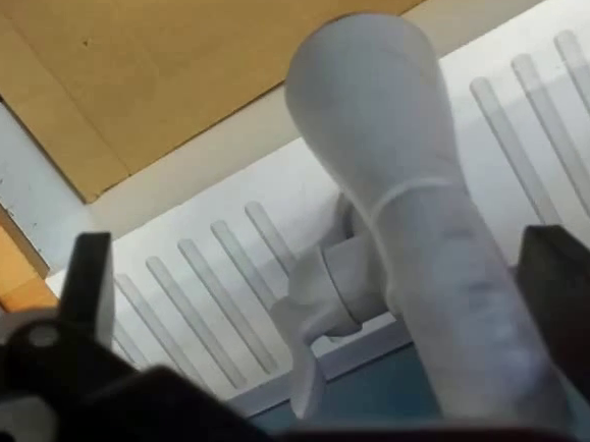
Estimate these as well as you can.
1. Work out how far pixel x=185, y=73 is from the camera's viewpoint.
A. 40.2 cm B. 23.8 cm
A
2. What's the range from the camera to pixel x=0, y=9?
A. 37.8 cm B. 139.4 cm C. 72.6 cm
A
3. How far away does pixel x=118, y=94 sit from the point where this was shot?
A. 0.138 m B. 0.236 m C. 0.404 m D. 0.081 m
C
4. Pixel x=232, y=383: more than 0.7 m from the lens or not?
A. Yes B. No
B
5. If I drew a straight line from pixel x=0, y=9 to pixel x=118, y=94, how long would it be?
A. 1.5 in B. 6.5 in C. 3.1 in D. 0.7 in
C
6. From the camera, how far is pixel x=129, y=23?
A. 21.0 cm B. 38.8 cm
B
